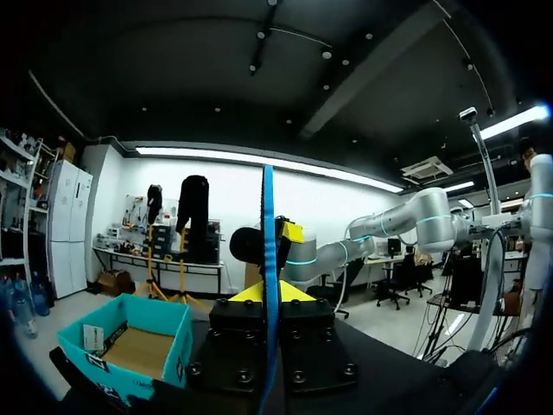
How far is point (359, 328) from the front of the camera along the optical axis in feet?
6.014

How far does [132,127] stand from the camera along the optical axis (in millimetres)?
2425

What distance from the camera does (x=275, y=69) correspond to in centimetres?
191.8

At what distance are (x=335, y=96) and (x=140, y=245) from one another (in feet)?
11.811

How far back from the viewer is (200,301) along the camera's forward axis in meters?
2.661

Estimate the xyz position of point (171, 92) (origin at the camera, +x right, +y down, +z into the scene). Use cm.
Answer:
(-169.6, -197.4, 216.4)

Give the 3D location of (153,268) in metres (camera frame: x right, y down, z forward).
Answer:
(-2.149, 0.999, 2.609)

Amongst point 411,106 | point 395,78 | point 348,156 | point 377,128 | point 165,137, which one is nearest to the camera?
point 395,78

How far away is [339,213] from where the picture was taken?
369.5 cm

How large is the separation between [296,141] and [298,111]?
62.0 centimetres

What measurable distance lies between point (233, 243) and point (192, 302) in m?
2.523

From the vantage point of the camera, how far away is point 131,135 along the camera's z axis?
2.427 meters

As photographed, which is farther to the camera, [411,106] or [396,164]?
[396,164]

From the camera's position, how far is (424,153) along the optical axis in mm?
3030

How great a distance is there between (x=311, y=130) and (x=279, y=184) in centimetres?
118.0

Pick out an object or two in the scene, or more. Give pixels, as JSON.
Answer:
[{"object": "insole", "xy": [269, 260]}]

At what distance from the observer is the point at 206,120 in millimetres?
2860

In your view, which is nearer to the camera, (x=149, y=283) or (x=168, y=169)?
(x=149, y=283)
